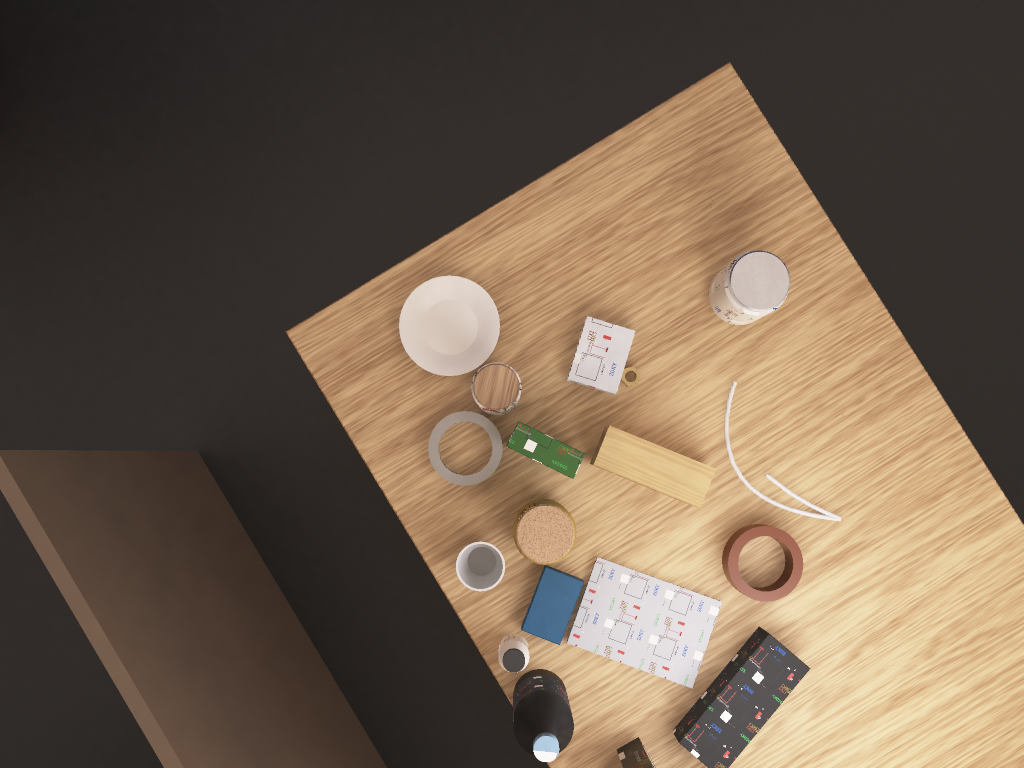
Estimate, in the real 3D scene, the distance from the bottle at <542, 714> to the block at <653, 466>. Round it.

0.4 metres

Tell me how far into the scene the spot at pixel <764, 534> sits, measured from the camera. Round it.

1.7 metres

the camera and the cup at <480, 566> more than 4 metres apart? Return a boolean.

false

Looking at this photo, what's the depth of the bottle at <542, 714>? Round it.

1.5 metres

